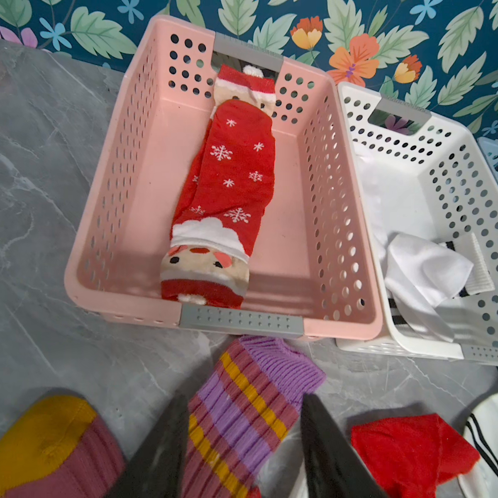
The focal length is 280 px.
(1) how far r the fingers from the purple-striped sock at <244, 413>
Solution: 14.1 centimeters
